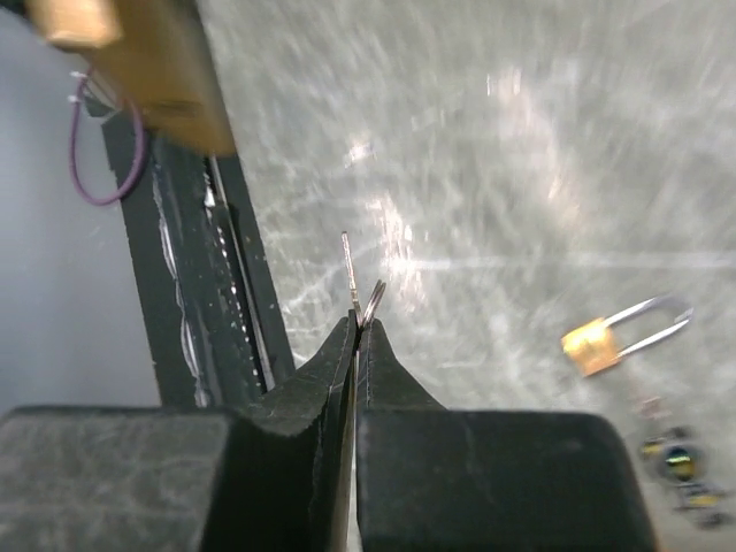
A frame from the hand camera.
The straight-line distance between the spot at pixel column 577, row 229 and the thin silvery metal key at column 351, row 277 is 18 centimeters.
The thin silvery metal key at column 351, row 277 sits 37 centimeters from the camera.
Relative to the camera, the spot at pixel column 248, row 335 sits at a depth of 41 centimeters.
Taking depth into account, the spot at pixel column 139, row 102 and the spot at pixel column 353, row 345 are 9 centimeters apart.
